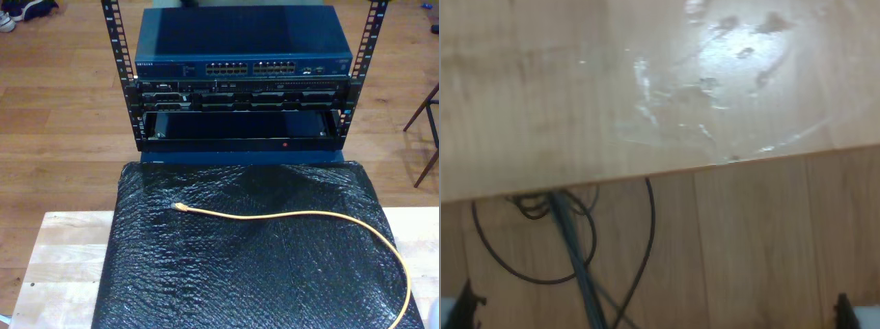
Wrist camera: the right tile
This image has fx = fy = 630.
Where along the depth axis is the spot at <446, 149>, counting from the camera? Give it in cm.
29.5 centimeters
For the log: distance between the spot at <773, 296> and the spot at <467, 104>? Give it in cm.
91.7 centimeters
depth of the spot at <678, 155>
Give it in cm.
30.9 centimeters
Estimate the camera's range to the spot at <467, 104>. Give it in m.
0.294 meters
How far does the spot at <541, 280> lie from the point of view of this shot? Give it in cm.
109.1 centimeters
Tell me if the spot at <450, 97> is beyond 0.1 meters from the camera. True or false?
True
